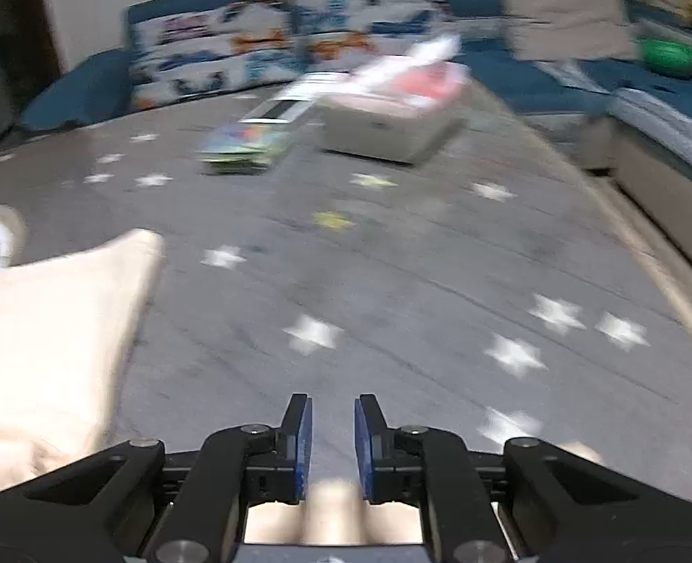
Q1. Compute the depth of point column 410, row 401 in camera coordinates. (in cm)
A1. 21.1cm

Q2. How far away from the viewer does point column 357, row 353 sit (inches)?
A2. 9.3in

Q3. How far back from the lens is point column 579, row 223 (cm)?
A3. 30.2cm

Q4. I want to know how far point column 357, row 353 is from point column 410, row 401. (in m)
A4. 0.037m

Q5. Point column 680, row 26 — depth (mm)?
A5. 1594mm

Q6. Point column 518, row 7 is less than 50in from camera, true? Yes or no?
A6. no

